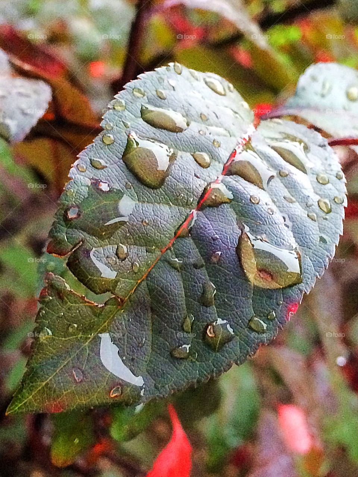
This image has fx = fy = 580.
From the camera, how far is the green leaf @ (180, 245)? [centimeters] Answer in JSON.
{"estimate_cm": 7.5}
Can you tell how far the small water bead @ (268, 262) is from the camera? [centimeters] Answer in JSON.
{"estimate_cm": 7.7}
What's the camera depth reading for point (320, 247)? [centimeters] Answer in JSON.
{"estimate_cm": 7.9}
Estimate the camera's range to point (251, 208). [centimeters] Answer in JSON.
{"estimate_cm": 8.0}
